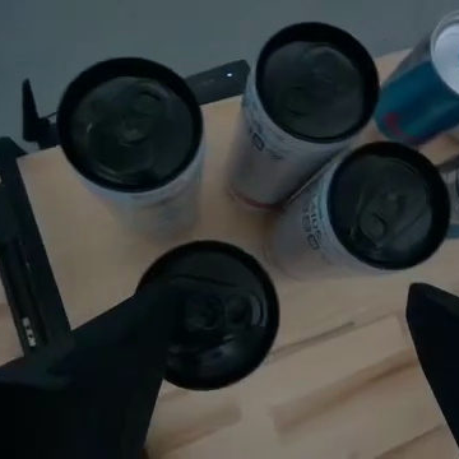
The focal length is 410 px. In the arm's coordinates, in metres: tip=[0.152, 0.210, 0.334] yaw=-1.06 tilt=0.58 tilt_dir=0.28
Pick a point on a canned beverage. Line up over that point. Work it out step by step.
Canned beverage: at (313, 84)
Spot straight below the gripper: (225, 320)
Offset right in the picture ~ 0.018 m
Offset up in the picture ~ 0.093 m
Picture right, in the arm's axes = (cos(yaw), sin(yaw)) = (cos(-1.06), sin(-1.06)) = (0.489, -0.872)
Picture up, in the arm's axes = (-sin(yaw), cos(yaw)) = (0.872, 0.489)
Move = offset right * picture right + offset up * picture up = 0.018 * (0.489, -0.872) + 0.093 * (0.872, 0.489) = (0.090, 0.030) m
New position = tip + move = (0.152, 0.210) + (0.090, 0.030) = (0.242, 0.240) m
Length of the move = sqrt(0.090**2 + 0.030**2) = 0.095 m
Lined up already (within 0.02 m)? 0.095 >= 0.02, so no
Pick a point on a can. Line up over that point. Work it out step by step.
Can: at (130, 119)
Spot straight below the gripper: (225, 320)
Offset right in the picture ~ -0.055 m
Offset up in the picture ~ 0.072 m
Picture right, in the arm's axes = (cos(yaw), sin(yaw)) = (cos(-1.06), sin(-1.06)) = (0.489, -0.872)
Picture up, in the arm's axes = (-sin(yaw), cos(yaw)) = (0.872, 0.489)
Move = offset right * picture right + offset up * picture up = -0.055 * (0.489, -0.872) + 0.072 * (0.872, 0.489) = (0.036, 0.083) m
New position = tip + move = (0.152, 0.210) + (0.036, 0.083) = (0.188, 0.293) m
Length of the move = sqrt(0.036**2 + 0.083**2) = 0.090 m
Lined up already (within 0.02 m)? 0.090 >= 0.02, so no
